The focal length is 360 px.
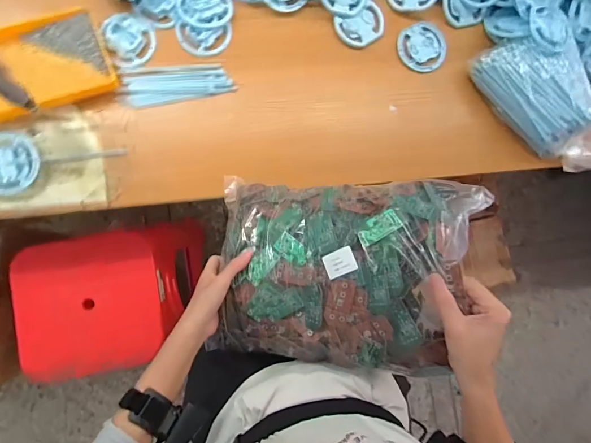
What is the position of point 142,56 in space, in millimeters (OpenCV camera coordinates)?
(-290, -312, 680)

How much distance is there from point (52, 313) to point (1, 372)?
26.2 centimetres

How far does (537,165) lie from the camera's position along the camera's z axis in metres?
0.758

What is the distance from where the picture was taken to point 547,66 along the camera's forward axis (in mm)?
706

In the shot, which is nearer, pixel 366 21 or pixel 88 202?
pixel 88 202

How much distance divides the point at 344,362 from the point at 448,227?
214 mm

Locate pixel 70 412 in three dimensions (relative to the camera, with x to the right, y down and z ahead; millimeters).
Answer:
(-785, 665, 1250)

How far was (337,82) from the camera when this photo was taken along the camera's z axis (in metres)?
0.727

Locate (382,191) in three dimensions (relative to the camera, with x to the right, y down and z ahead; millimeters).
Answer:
(116, -39, 475)

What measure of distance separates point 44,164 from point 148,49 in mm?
284

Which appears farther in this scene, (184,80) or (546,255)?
(546,255)

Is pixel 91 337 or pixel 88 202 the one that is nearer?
pixel 88 202

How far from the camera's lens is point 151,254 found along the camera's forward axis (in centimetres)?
81.7

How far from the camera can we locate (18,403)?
1234 millimetres

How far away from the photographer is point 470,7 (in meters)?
0.765

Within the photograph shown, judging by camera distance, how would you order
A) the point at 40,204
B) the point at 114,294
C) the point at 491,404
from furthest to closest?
the point at 114,294, the point at 40,204, the point at 491,404

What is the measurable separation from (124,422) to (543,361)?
1859 millimetres

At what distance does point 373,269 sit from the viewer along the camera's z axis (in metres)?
0.425

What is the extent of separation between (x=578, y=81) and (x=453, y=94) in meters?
0.236

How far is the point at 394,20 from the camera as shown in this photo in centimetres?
75.0

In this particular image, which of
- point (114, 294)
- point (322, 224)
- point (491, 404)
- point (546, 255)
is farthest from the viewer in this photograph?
point (546, 255)

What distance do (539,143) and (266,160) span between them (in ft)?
1.878

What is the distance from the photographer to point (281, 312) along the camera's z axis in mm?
474
